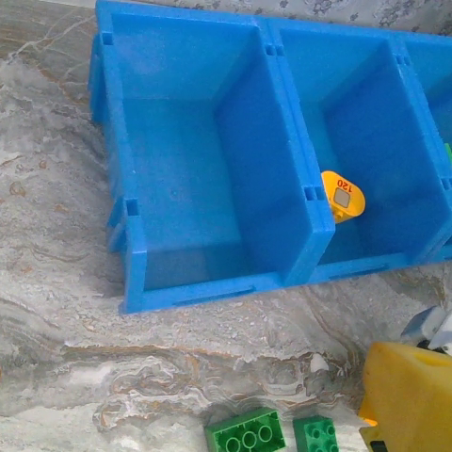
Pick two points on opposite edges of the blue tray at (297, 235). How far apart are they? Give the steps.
True size ≈ 24.5 cm
Opposite edges: (279, 19), (279, 287)
Size in the image = 287 - 19 = 268 px
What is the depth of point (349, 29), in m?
0.364
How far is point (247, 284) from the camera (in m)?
0.316
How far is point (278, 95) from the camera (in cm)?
31.8
